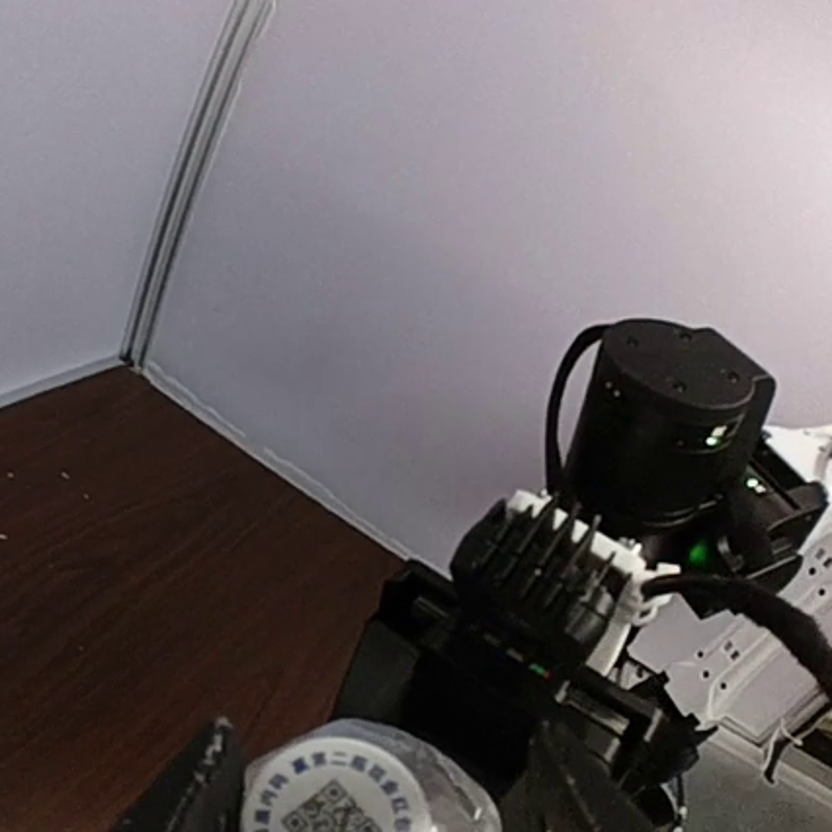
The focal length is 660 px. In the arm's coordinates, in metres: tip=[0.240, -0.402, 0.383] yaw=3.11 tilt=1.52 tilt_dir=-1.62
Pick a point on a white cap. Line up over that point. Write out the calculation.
White cap: at (332, 799)
Where the gripper would land: (385, 754)
Offset right in the picture ≈ -0.009 m
Offset up in the picture ≈ -0.010 m
Picture right, in the arm's axes = (cos(yaw), sin(yaw)) = (cos(3.11), sin(3.11)) = (-1.000, 0.032)
Picture up, in the arm's axes = (-sin(yaw), cos(yaw)) = (-0.032, -1.000)
Move = offset right · picture right + offset up · picture up = -0.009 · (-1.000, 0.032) + (-0.010) · (-0.032, -1.000) = (0.009, 0.010) m
Goal = tip + move = (0.240, -0.402) + (0.009, 0.010) = (0.249, -0.392) m
Distance to move = √(0.009² + 0.010²) = 0.013 m
Lined up already (within 0.02 m)? 0.013 < 0.02, so yes
